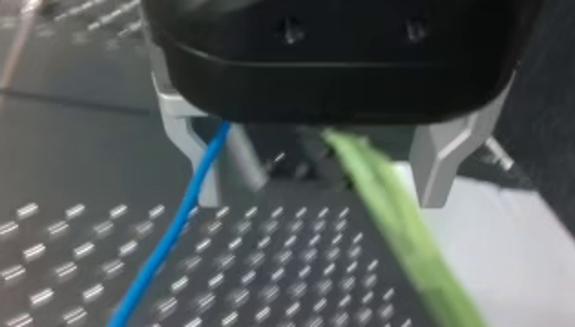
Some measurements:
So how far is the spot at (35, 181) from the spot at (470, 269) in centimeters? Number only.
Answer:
31.2
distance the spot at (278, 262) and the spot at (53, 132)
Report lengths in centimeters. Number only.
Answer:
13.0
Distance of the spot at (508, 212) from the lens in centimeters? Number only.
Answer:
54.2
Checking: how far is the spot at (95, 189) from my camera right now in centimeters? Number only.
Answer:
25.9
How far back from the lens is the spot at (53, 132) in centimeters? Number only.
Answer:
26.7
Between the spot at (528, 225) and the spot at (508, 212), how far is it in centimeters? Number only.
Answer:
3.1
